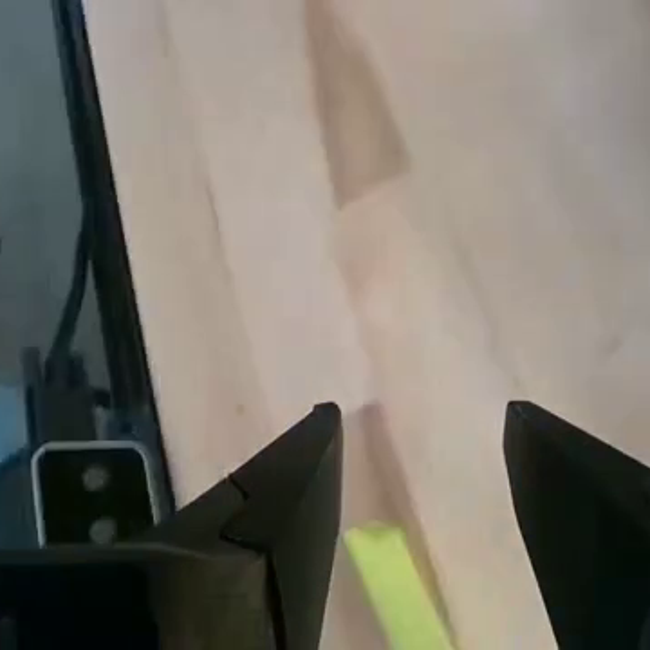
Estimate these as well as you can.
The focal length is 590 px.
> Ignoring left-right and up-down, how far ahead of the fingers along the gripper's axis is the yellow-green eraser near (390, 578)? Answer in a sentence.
The approach-axis offset between the TCP and the yellow-green eraser near (390, 578) is 0.041 meters.
